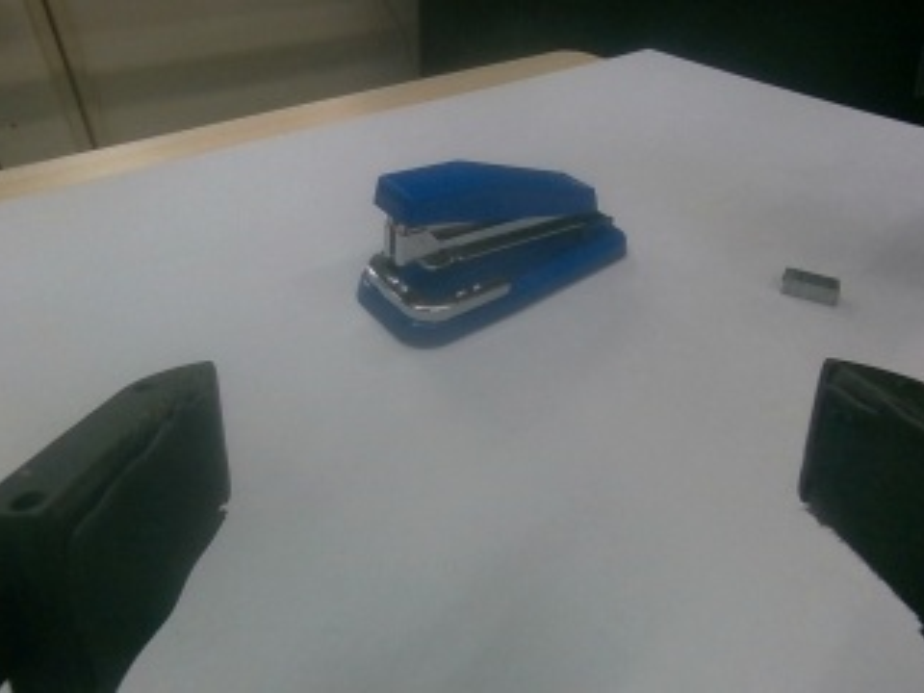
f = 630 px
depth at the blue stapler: 27.6 cm
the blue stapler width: 6.8 cm
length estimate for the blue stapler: 11.3 cm
